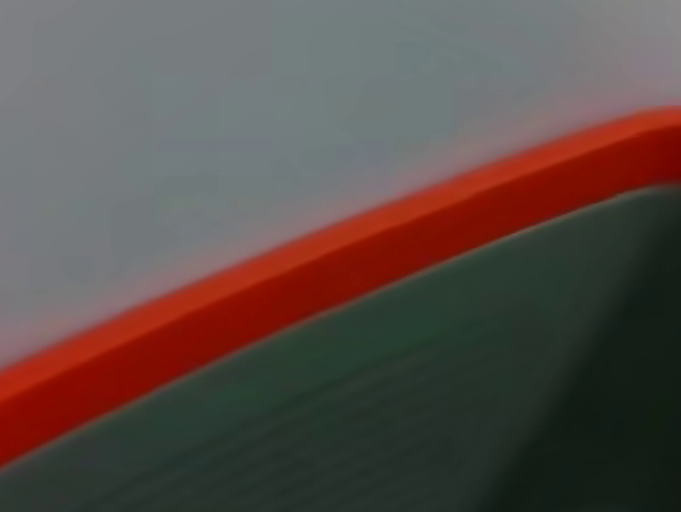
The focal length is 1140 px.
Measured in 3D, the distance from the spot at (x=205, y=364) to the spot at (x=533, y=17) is 4.9 inches.
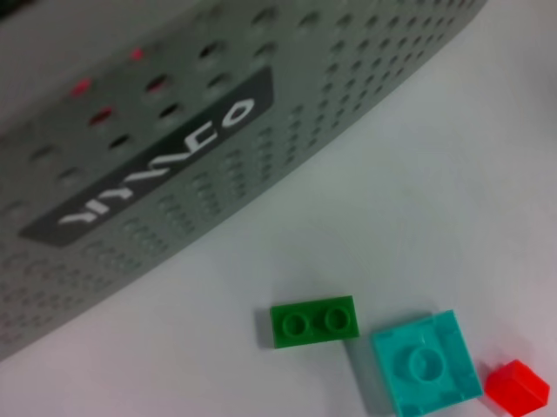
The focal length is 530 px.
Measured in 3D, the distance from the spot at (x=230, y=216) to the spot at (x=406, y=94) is 3.5 inches.
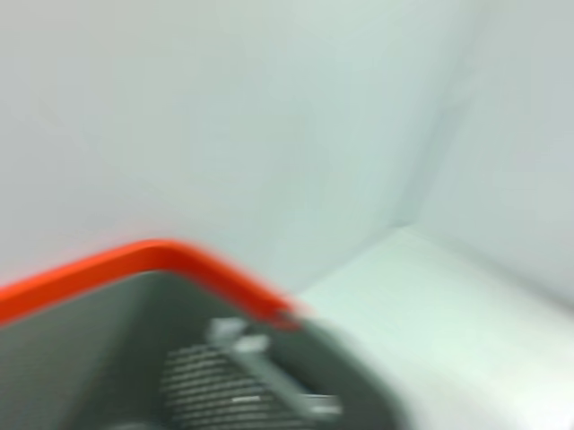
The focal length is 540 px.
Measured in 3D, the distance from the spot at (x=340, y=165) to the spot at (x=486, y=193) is 13.4 inches.
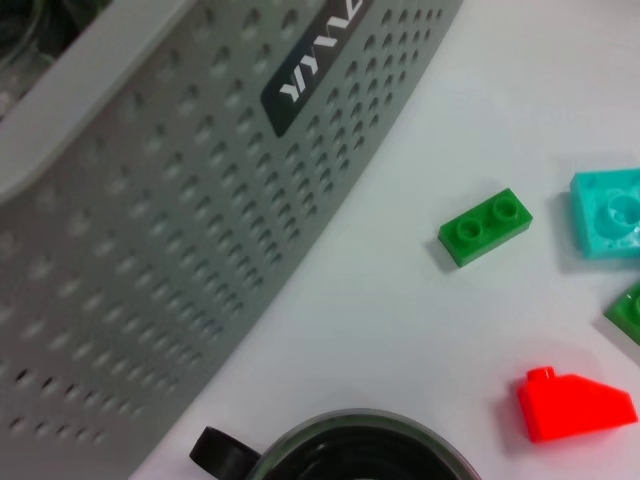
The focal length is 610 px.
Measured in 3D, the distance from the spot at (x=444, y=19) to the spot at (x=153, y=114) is 6.3 inches.
